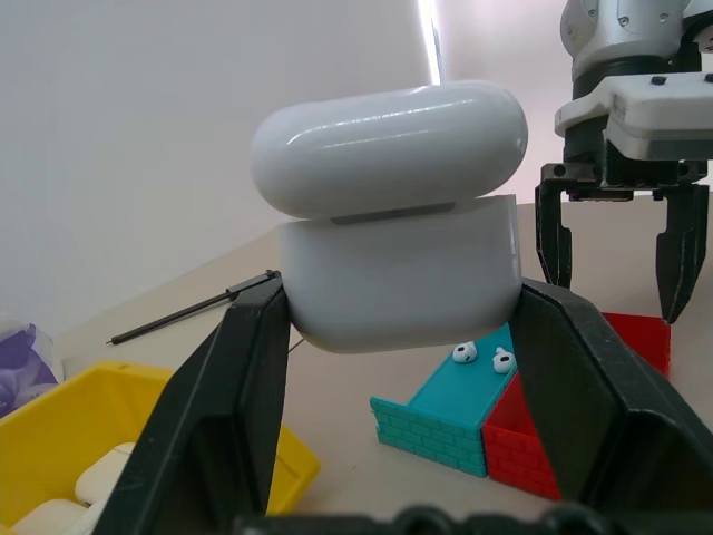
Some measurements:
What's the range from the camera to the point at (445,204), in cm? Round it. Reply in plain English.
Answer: The range from the camera to the point at (445,204) is 8 cm.
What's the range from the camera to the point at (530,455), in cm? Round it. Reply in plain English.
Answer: The range from the camera to the point at (530,455) is 21 cm.
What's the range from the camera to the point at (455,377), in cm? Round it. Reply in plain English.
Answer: The range from the camera to the point at (455,377) is 32 cm.
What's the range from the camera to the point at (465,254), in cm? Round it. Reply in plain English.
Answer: The range from the camera to the point at (465,254) is 9 cm.
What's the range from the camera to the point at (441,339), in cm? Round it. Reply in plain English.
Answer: The range from the camera to the point at (441,339) is 9 cm.
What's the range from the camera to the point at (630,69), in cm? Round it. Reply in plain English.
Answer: The range from the camera to the point at (630,69) is 22 cm.
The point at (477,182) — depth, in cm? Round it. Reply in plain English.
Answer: From where the picture was taken, the point at (477,182) is about 8 cm away.
